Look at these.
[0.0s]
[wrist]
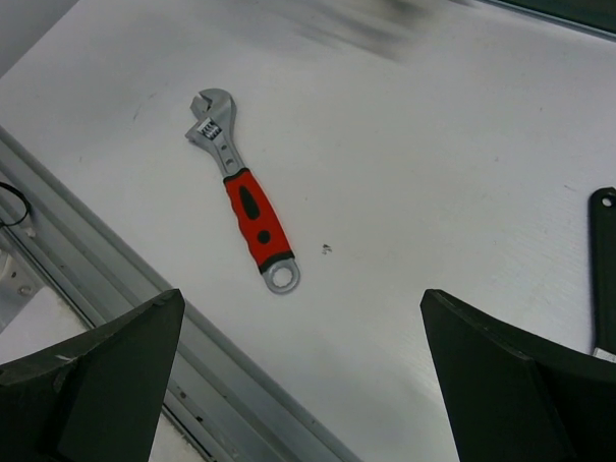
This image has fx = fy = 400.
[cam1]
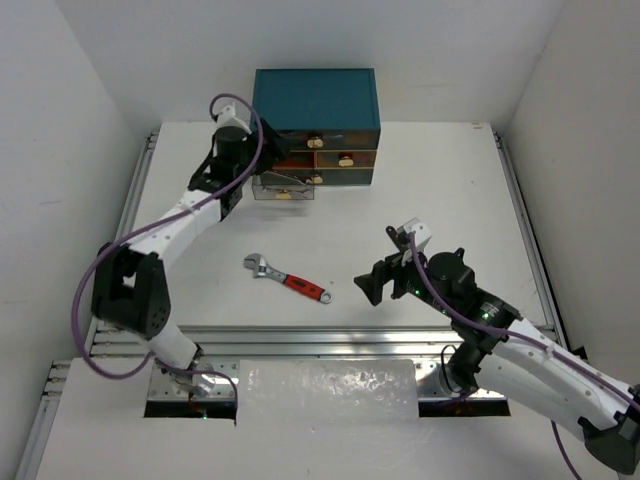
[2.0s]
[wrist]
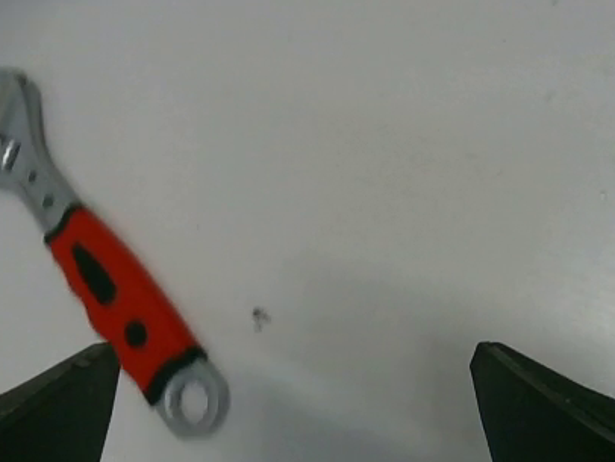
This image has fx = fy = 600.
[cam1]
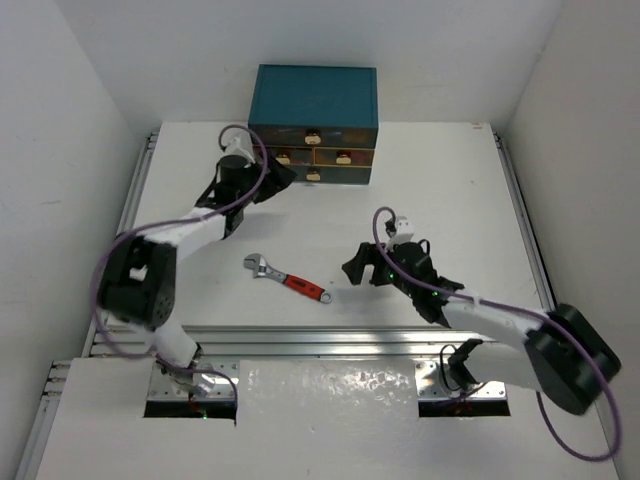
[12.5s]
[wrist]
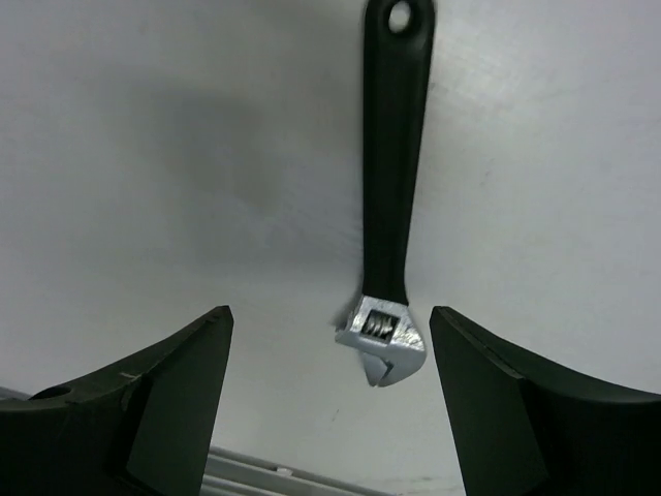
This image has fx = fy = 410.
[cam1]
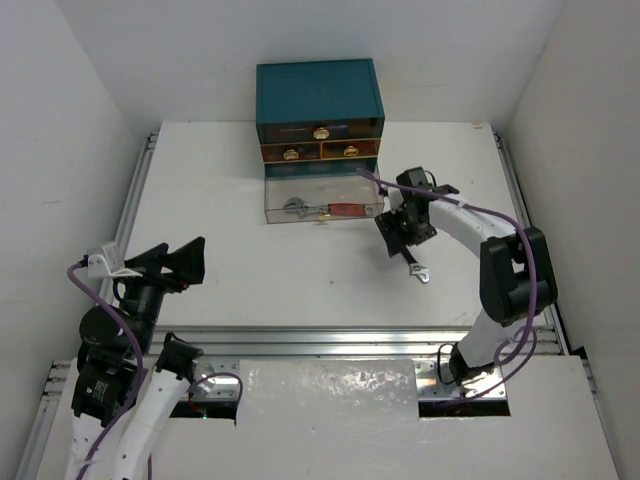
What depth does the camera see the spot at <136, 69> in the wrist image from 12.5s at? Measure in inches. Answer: Approximately 6.0 in.
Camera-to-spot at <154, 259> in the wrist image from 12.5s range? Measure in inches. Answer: It's roughly 7.7 in from the lens.
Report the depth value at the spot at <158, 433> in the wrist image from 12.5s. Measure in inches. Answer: It's about 3.4 in away.
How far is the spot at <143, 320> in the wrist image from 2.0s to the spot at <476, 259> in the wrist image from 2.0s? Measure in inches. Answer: That's roughly 5.7 in.
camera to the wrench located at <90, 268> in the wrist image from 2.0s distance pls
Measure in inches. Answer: Maybe 10.9 in.
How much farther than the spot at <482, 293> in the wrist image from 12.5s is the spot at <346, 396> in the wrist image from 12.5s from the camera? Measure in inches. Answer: About 1.6 in further away.
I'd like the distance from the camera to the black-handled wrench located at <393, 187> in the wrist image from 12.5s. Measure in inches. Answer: Estimated at 6.8 in.
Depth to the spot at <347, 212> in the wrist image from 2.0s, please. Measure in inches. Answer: 9.6 in, roughly.
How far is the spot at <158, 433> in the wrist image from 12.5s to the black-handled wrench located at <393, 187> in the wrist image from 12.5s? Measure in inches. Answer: Roughly 4.9 in in a straight line.
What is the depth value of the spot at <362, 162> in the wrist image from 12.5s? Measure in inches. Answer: Approximately 6.8 in.
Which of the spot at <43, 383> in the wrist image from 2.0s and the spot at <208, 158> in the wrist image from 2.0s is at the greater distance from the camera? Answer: the spot at <208, 158> in the wrist image from 2.0s
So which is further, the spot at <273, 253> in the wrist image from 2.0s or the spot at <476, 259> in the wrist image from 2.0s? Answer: The spot at <273, 253> in the wrist image from 2.0s is the farther one.
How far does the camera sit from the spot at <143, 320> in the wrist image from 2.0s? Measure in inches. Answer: The camera is 10.3 in from the spot at <143, 320> in the wrist image from 2.0s.
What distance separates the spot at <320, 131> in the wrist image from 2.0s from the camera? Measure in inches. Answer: I'd estimate 10.2 in.
